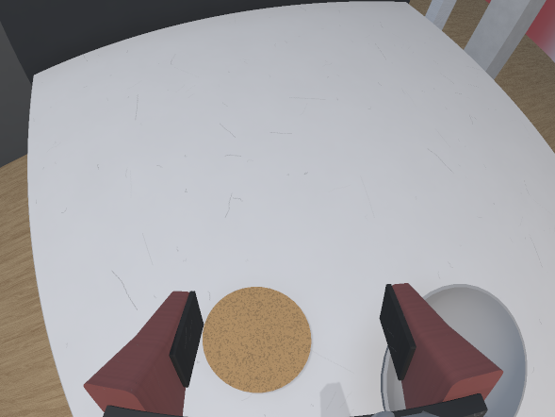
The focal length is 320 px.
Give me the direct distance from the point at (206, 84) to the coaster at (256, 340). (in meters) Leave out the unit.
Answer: 0.306
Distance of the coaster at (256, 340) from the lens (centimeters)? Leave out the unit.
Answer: 24.7
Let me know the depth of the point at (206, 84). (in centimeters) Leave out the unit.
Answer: 38.3
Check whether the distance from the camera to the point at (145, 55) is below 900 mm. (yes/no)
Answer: Yes
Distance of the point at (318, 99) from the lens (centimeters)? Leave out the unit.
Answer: 38.9
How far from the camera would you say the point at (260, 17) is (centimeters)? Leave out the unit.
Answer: 47.6
